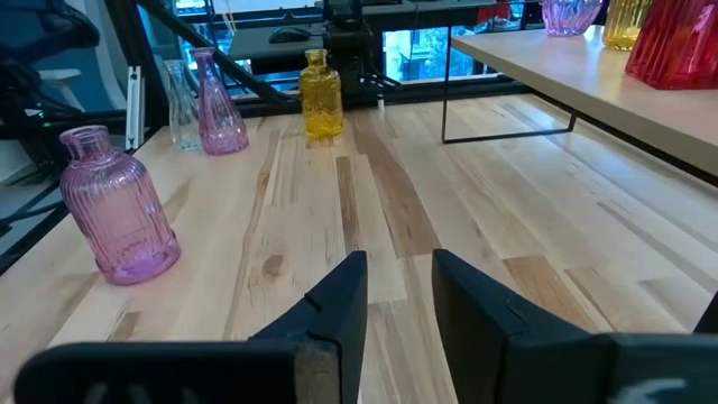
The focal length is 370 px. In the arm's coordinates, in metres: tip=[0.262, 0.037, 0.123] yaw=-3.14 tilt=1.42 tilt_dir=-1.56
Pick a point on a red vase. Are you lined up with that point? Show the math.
Red vase: pixel (674, 55)
Where the gripper would land, going straight down: below the picture
Gap right in the picture ≈ 0.178 m
Gap up in the picture ≈ 0.148 m
Picture right, in the arm's axes = (cos(yaw), sin(yaw)) = (cos(-3.14), sin(-3.14)) = (-1.000, -0.002)
Picture up, in the arm's axes = (-sin(yaw), cos(yaw)) = (0.002, -1.000)
Move = gap right * picture right + gap up * picture up = 0.178 * (-1.000, -0.002) + 0.148 * (0.002, -1.000) = (-0.178, -0.148) m
Goal = tip + move = (0.262, 0.037) + (-0.178, -0.148) = (0.084, -0.111) m
Length of the move = sqrt((-0.178)^2 + (-0.148)^2) = 0.231 m
Lined up (within 0.02 m)? 0.231 >= 0.02, so no
